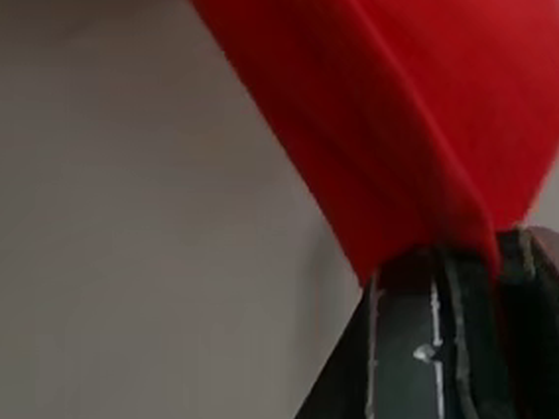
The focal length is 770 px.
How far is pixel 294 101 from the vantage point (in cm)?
8.9

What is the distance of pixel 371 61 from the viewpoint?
82 mm

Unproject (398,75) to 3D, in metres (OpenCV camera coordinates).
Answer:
(0.013, -0.015, 0.083)

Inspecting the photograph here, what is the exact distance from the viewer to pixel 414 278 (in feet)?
0.248

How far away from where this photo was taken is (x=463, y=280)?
0.075m

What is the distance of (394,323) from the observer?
7.1 cm

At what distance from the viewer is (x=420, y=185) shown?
0.279 ft

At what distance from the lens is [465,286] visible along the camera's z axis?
0.075m

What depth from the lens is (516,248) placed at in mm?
80

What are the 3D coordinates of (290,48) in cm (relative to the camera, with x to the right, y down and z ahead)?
(0.1, -1.8, 8.5)

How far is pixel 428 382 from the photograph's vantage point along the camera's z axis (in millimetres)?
65

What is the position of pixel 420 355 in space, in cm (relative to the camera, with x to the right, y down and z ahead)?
(1.2, 1.3, 6.7)
